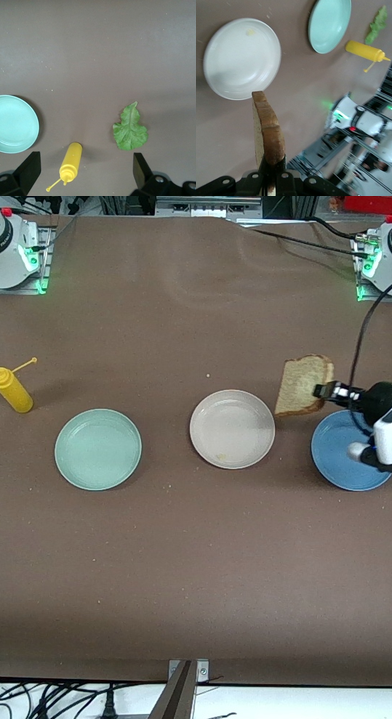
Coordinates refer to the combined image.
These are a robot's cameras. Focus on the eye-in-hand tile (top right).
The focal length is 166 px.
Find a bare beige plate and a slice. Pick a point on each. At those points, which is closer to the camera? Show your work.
Bare beige plate: pixel (242, 58), depth ≈ 39.8 cm
Slice: pixel (269, 135), depth ≈ 13.4 cm
Depths: 13.4 < 39.8
Answer: slice
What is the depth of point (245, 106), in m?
0.503
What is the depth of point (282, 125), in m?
0.693
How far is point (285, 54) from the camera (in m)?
0.506
